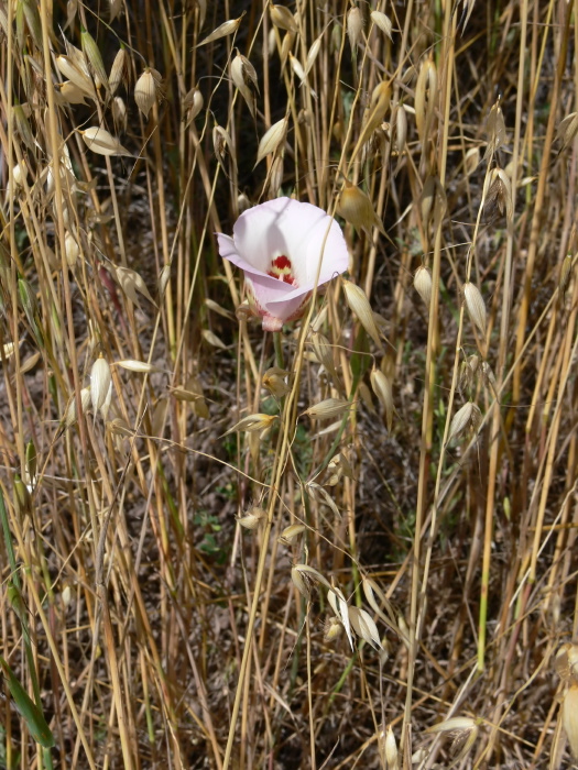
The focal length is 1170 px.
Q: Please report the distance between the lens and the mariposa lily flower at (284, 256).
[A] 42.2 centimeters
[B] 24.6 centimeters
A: A
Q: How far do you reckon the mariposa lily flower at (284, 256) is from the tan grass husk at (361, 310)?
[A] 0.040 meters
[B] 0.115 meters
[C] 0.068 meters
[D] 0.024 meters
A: C
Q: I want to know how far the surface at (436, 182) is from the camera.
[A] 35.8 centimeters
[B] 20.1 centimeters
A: A
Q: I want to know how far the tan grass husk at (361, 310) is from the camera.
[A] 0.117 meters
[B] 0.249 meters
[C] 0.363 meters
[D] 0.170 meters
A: C
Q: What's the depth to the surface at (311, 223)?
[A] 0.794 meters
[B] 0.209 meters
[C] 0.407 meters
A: C
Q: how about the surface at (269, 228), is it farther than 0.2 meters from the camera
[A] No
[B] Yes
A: B
